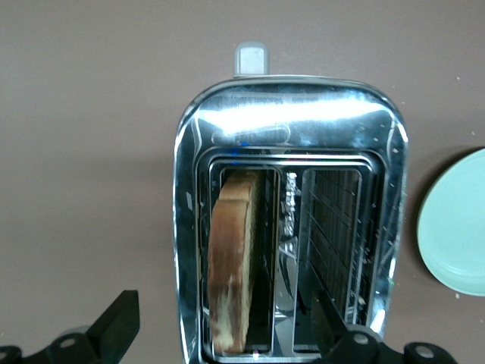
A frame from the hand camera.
Turning the photo upside down by spinning it 180 degrees, on which side would the toaster appear, left or right?
Left
Would turning the camera right swing it away from or toward the toaster?
Toward
